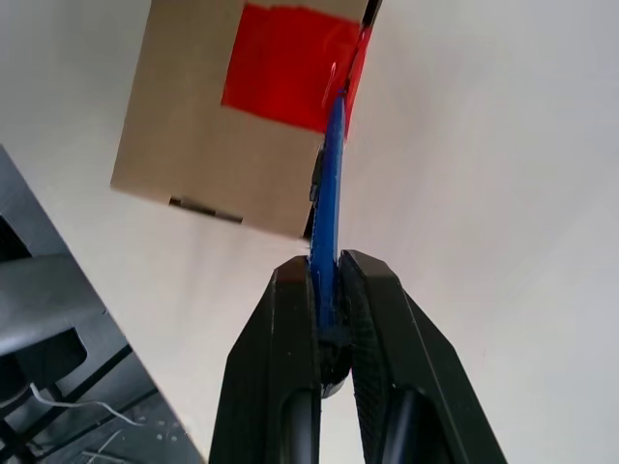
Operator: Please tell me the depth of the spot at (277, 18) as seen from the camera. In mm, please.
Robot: About 163 millimeters
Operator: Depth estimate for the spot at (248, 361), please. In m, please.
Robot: About 0.064 meters
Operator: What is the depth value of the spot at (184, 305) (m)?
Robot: About 0.255 meters
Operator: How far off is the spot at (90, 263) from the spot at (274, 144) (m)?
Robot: About 0.157 meters
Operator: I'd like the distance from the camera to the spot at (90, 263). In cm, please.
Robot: About 24.7 centimeters
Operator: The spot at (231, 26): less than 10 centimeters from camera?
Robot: No
